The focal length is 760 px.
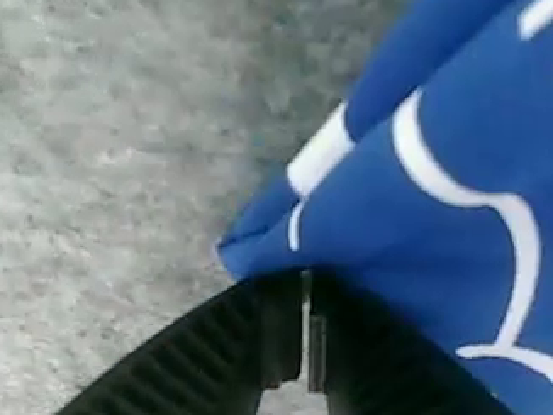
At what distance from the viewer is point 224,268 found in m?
0.127

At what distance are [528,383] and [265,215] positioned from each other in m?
0.047

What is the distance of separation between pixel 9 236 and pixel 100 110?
36 millimetres

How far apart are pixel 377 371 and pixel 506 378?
0.025 metres

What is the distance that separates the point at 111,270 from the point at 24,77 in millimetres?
40

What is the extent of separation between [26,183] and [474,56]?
0.247ft

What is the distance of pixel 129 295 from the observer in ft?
0.451

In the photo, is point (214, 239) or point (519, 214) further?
point (214, 239)

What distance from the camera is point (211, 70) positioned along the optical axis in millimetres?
99

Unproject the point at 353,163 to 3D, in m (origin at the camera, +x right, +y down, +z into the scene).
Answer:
(0.009, -0.005, 0.092)

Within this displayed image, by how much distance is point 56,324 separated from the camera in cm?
14.8

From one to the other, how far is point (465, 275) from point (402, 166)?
0.023m

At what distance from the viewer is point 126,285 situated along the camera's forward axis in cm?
13.5

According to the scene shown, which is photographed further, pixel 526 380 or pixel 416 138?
pixel 526 380

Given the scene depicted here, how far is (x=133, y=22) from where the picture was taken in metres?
0.096

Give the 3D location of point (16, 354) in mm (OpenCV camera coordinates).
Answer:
(-51, 29, 158)

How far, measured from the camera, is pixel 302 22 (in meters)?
0.091

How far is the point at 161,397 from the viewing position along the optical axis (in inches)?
3.94

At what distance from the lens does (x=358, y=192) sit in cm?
9.5

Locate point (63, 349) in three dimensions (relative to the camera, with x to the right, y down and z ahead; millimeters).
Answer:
(-40, 27, 154)
